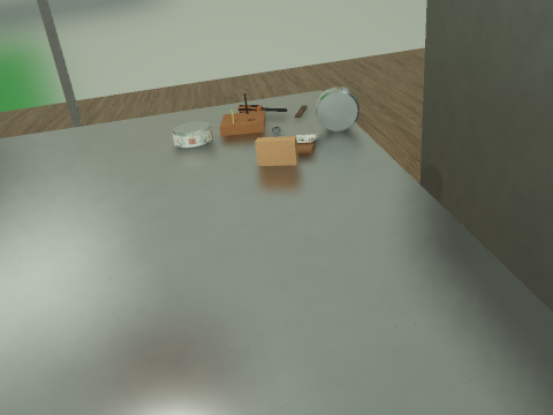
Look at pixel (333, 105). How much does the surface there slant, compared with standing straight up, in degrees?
0

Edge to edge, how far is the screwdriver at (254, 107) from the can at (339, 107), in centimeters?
15

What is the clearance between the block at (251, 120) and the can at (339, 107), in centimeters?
11

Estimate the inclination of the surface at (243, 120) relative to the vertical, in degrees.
87

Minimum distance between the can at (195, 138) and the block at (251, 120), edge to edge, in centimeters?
2

